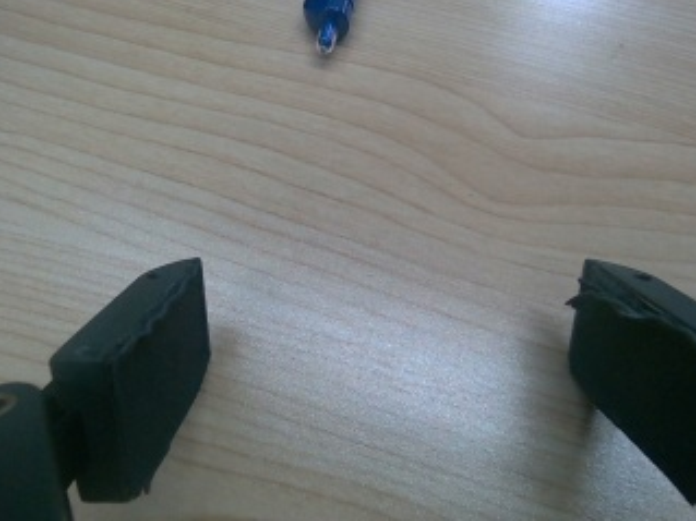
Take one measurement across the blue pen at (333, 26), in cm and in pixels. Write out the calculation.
Physical size ≈ 1.3 cm
Opposite edges: (308, 26), (348, 26)
Size in pixels = 348 − 308 = 40 px
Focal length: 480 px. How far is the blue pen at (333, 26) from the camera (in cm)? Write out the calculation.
Depth = focal length × physical size ÷ size in pixels = 480 × 1.3 ÷ 40 = 15.6 cm
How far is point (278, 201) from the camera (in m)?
0.123
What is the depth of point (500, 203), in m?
0.123
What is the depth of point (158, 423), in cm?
7.0
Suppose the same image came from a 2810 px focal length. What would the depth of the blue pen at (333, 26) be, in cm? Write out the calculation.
Depth = focal length × physical size ÷ size in pixels = 2810 × 1.3 ÷ 40 = 91.3 cm
